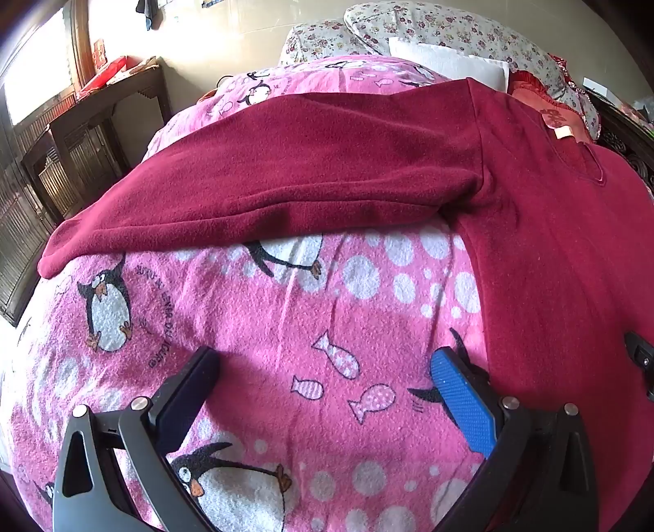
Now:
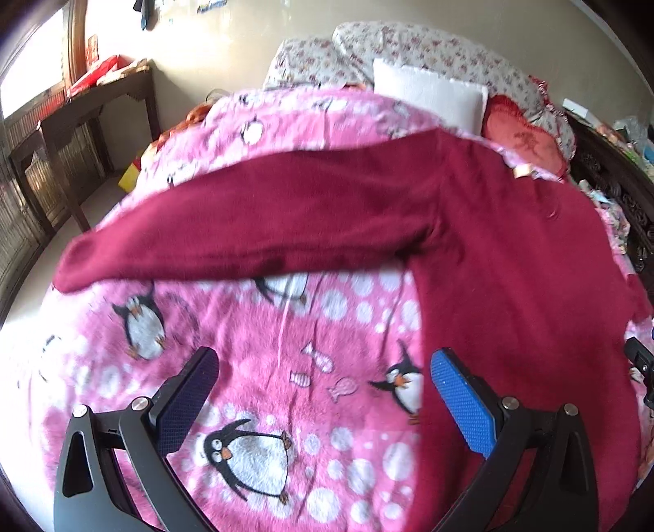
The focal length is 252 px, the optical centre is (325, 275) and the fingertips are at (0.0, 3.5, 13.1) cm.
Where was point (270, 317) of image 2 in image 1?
[267, 296]
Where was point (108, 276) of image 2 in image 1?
[81, 253]
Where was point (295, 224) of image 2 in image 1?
[306, 172]
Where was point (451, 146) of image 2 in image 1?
[487, 98]
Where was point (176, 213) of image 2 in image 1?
[161, 174]
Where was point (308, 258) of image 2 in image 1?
[323, 209]
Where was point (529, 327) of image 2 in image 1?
[599, 308]
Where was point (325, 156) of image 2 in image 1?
[343, 101]
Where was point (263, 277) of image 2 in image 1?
[259, 241]
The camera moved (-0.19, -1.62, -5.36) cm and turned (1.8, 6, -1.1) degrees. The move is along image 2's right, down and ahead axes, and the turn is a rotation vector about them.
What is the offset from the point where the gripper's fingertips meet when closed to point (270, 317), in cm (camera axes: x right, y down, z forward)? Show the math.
Same point in image 1: (267, 296)
Lens distortion: small
Without the rotation = (267, 296) rotated by (-1.8, -6, 1.1) degrees = (238, 303)
Parallax in x = 238 - 270 = -32 px
Pixels from centre = 238 - 325 = -87 px
Depth = (focal length × move right - pixels from centre × move ahead) / parallax = (252 × (-0.19) - (-87) × (-5.36)) / (-32) = (-47.88 - 466.32) / (-32) = -514.2 / (-32) = 16.1 cm
Right of the camera = (x - centre x) × depth / focal length = (270 - 325) × 16.1 / 252 = -3.5 cm
Down from the camera = (y - centre y) × depth / focal length = (317 - 275) × 16.1 / 252 = 2.7 cm
Offset = (right, down, depth) - fingertips = (-3.5, 2.7, 16.1) - (0.0, 3.5, 13.1) = (-3.5, -0.8, 3.0) cm
Is that point where the fingertips would close? no
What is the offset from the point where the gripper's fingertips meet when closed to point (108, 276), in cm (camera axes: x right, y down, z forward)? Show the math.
Same point in image 1: (81, 253)
Lens distortion: too large to triangulate
Estimated depth ≈ 14.2 cm
Right of the camera ≈ -16.8 cm
Down from the camera ≈ 0.1 cm
Offset = (right, down, depth) - fingertips = (-16.8, 0.1, 14.2) - (0.0, 3.5, 13.1) = (-16.8, -3.4, 1.1) cm
Is that point where the fingertips would close? no
